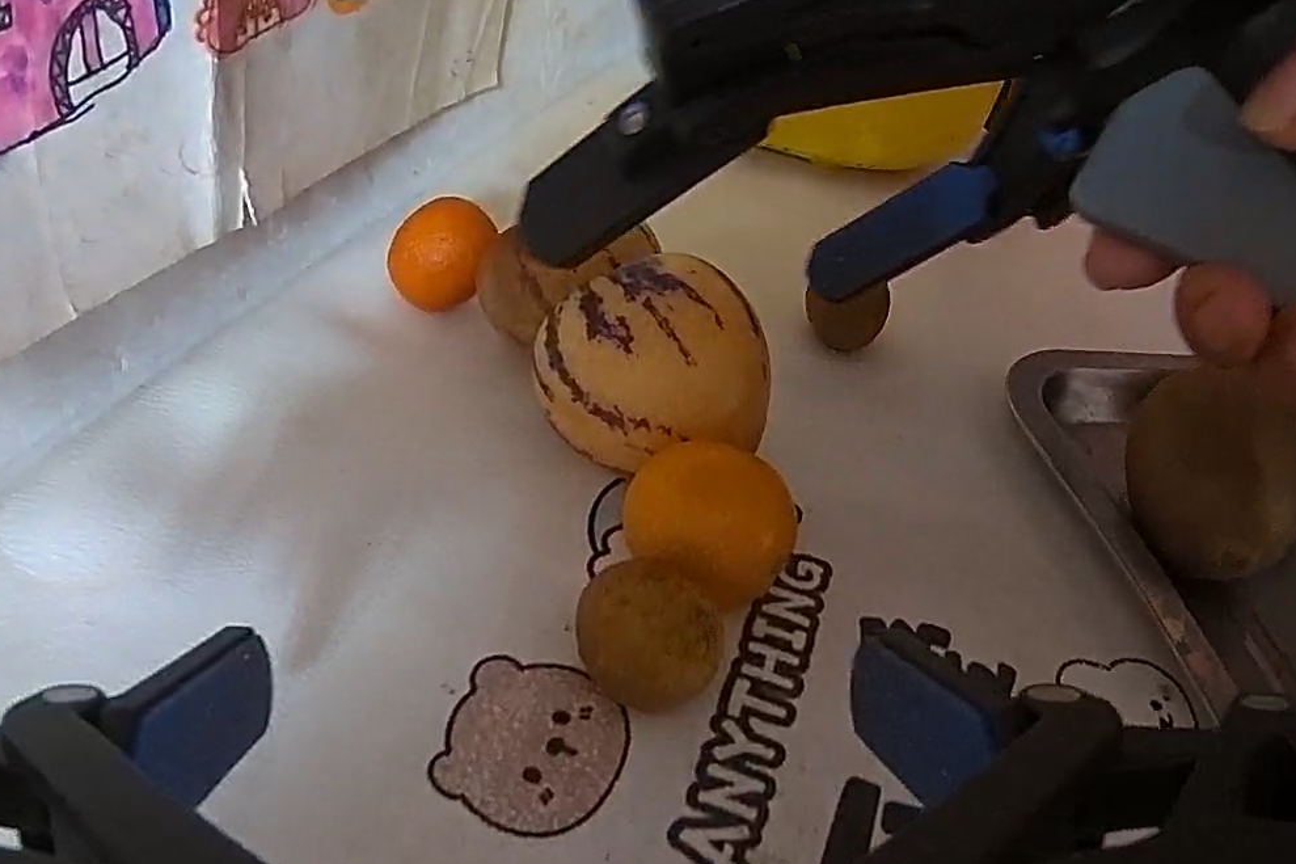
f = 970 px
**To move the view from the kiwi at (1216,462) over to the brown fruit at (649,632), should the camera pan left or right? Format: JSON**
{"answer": "left"}

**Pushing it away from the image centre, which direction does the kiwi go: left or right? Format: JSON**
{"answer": "right"}

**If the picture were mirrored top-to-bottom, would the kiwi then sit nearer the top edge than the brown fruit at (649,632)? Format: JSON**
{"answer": "no"}

